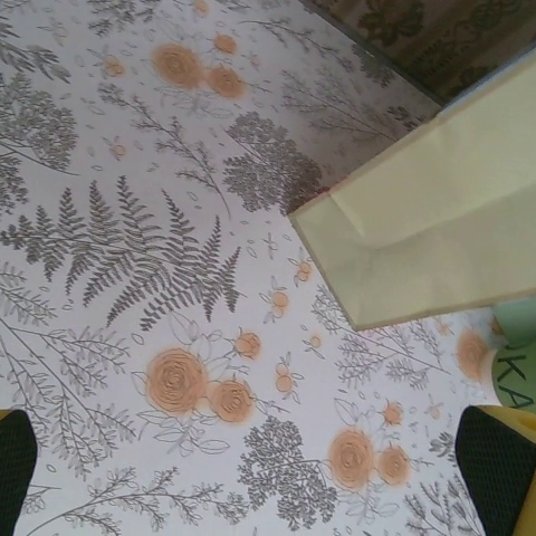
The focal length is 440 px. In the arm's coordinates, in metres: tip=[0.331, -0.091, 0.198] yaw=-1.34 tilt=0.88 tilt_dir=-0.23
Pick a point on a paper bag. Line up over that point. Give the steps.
Paper bag: pixel (469, 217)
Going straight down, the gripper lands at: (92, 417)
Error right in the image ≈ 0.165 m
Error up in the image ≈ 0.101 m
Image right, in the arm's axes = (cos(yaw), sin(yaw)) = (cos(-1.34), sin(-1.34)) = (0.229, -0.973)
Image up, in the arm's axes = (-sin(yaw), cos(yaw)) = (0.973, 0.229)
Move = error right × image right + error up × image up = 0.165 × (0.229, -0.973) + 0.101 × (0.973, 0.229) = (0.136, -0.137) m
New position = tip + move = (0.331, -0.091) + (0.136, -0.137) = (0.467, -0.228) m
Length of the move = √(0.136² + (-0.137)²) = 0.193 m
Lined up before moving (within 0.02 m)? 0.193 ≥ 0.02, so no
